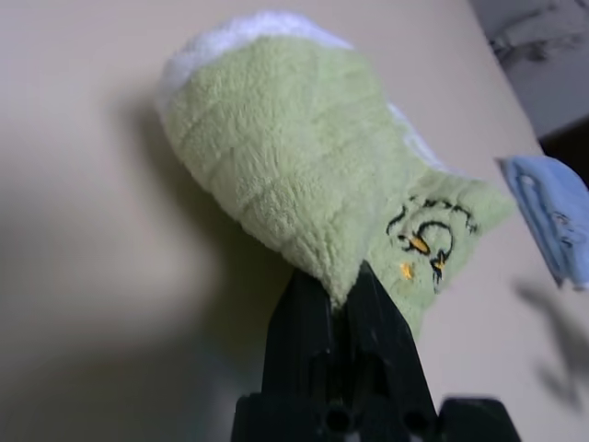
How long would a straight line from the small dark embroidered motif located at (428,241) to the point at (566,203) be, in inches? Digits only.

14.4

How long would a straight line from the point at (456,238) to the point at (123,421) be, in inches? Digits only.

5.5

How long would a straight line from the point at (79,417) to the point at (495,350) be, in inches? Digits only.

10.8

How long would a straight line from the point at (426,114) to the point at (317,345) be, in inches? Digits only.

13.2

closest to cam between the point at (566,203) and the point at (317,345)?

point at (317,345)

